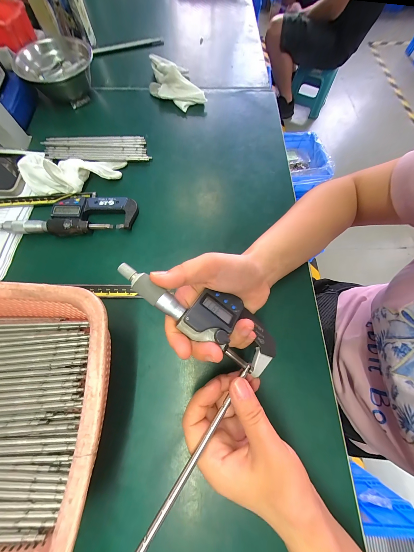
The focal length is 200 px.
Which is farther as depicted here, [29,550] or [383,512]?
[383,512]

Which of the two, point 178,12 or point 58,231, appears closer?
point 58,231

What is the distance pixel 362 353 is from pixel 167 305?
0.900ft

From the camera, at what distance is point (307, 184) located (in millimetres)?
881

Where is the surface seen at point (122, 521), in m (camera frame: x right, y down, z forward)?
(-0.078, 0.228, 0.182)

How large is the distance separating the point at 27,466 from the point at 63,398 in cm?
5.8

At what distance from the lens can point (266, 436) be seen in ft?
0.459

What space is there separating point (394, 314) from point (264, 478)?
20.4cm

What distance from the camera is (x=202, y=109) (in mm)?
352

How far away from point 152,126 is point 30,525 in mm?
496

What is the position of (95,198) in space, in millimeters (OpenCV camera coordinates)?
(-159, -111, 282)

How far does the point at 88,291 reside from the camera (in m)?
0.176

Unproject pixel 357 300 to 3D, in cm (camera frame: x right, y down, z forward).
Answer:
(25.2, 4.1, 32.8)

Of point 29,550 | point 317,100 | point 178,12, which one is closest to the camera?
point 29,550

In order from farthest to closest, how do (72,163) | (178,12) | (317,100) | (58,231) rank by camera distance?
(317,100) > (178,12) > (72,163) > (58,231)

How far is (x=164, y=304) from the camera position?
0.546 ft

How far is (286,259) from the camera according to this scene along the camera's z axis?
210 millimetres

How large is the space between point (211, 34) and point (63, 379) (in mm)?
862

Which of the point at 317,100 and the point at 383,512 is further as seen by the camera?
the point at 317,100

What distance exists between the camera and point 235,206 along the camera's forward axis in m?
0.294

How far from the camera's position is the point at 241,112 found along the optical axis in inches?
14.13

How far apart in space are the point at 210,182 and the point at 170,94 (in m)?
0.185

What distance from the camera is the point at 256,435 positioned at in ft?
0.467
